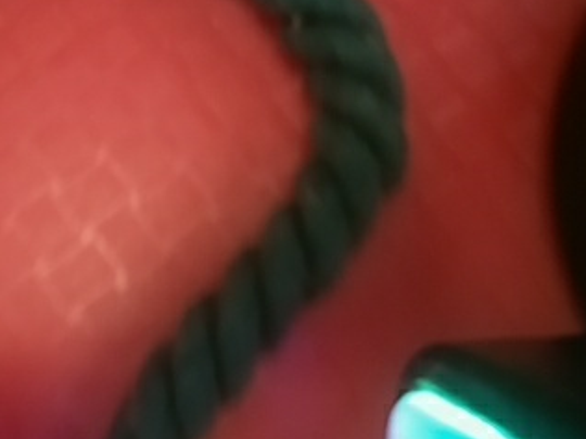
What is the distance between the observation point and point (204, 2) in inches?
4.02

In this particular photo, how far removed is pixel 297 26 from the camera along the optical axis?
0.331 feet

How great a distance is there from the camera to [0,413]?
89 millimetres

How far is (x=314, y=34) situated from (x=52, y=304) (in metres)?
0.060

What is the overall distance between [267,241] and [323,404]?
0.091ft

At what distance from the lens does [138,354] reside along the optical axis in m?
0.094

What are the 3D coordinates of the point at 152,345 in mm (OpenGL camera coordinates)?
(-22, -20, -94)

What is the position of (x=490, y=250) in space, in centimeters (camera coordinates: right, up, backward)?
(3.2, -0.5, -10.7)

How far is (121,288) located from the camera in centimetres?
9.4

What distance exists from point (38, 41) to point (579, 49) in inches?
3.69

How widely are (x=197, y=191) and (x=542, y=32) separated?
0.067 metres

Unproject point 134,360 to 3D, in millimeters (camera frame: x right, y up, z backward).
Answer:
(-24, -22, -93)

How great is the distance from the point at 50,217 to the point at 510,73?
8.2cm

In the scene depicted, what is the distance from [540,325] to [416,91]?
0.142 feet

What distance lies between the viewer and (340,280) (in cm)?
10.1

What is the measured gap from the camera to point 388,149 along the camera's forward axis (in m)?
0.101

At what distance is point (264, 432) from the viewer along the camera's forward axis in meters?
0.097

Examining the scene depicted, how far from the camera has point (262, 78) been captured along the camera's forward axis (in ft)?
0.336
